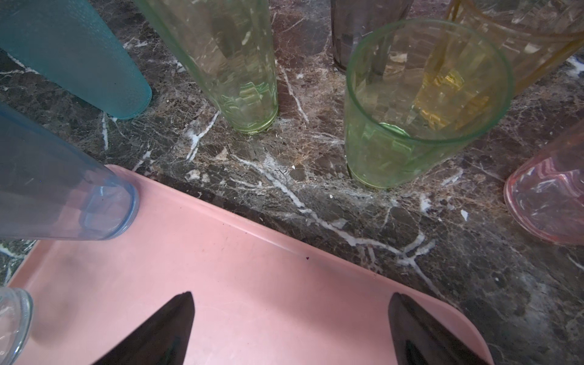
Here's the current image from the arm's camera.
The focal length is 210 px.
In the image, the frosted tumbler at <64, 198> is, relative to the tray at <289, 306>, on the left.
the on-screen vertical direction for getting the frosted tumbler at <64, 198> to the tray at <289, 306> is down
